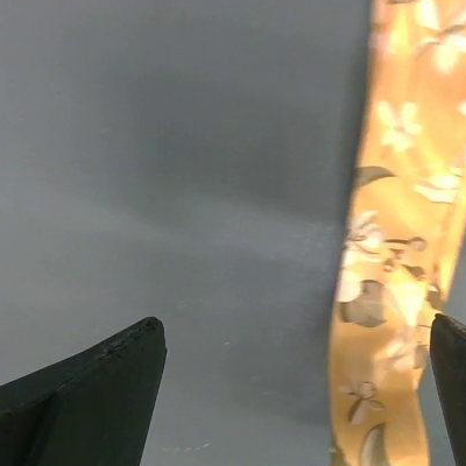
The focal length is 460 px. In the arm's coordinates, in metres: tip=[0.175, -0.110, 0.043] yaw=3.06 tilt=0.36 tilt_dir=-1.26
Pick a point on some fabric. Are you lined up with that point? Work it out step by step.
Fabric: pixel (443, 44)
Where the gripper would land: (309, 274)
Offset right in the image ≈ 0.038 m
Offset up in the image ≈ 0.082 m
Image right, in the arm's axes = (cos(yaw), sin(yaw)) = (cos(3.06), sin(3.06)) = (-0.997, 0.082)
Image up, in the arm's axes = (-sin(yaw), cos(yaw)) = (-0.082, -0.997)
Move = offset right * image right + offset up * image up = 0.038 * (-0.997, 0.082) + 0.082 * (-0.082, -0.997) = (-0.045, -0.079) m
Target = tip + move = (0.175, -0.110) + (-0.045, -0.079) = (0.130, -0.189) m
Length of the move = sqrt((-0.045)^2 + (-0.079)^2) = 0.091 m
Lined up (within 0.02 m)? 0.091 >= 0.02, so no
